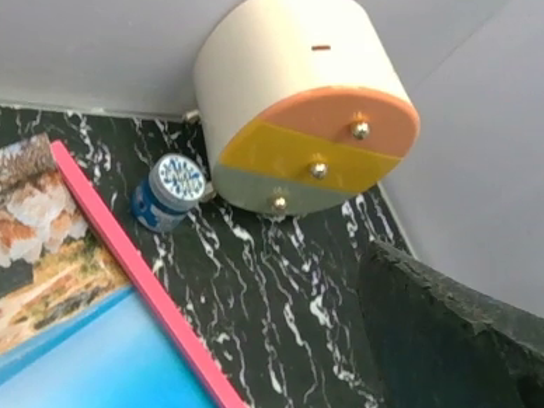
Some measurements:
nearer the camera? point [330, 230] or point [161, 9]
point [161, 9]

Length of the straight line joining point [10, 115] and point [424, 60], in metres?
0.635 metres

Looking at this photo, would you say point [14, 314] is nearer to the camera than point [424, 60]?
yes

Distance of point [10, 115] from the lens, in metres?
0.662 metres

